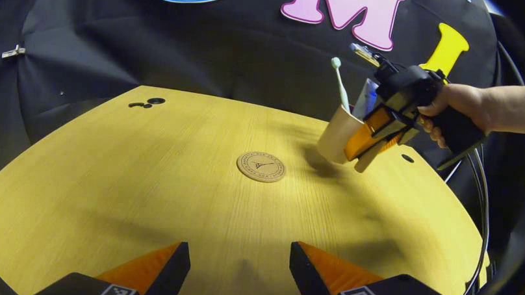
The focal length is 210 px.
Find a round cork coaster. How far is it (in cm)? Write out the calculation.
Position in the image: (260, 166)
Endpoints: (237, 160), (285, 173)
Apparent size = sqrt((285 - 237)**2 + (173 - 160)**2) = 50 px
True size ~ 9.1 cm
Depth = focal length * true size / apparent size = 210 * 9.1 / 50 = 38.2 cm
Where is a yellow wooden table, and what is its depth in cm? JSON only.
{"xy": [139, 195], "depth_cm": 25.6}
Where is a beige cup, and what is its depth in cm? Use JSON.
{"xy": [337, 134], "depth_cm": 33.7}
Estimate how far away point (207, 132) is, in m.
0.448
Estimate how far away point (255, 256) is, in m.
0.212
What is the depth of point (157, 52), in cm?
52.6
